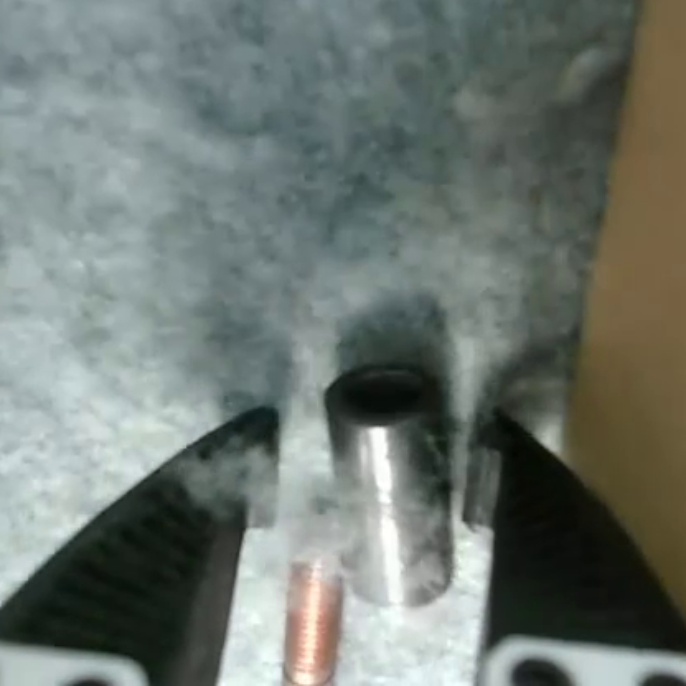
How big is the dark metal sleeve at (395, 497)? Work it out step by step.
Actual size: about 3.6 cm
Endpoints: (380, 366), (409, 605)
Size in the image = sqrt((409 - 380)^2 + (605 - 366)^2) = 241 px
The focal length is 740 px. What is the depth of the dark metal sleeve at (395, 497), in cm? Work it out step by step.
Distance from the camera = focal length * actual size / size in the image = 740 * 3.6 / 241 = 11.1 cm
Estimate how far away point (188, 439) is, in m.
0.112
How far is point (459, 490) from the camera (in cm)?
11.6
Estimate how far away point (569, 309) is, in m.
0.102
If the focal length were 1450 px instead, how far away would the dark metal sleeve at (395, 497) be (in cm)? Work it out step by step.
Distance from the camera = focal length * actual size / size in the image = 1450 * 3.6 / 241 = 21.7 cm
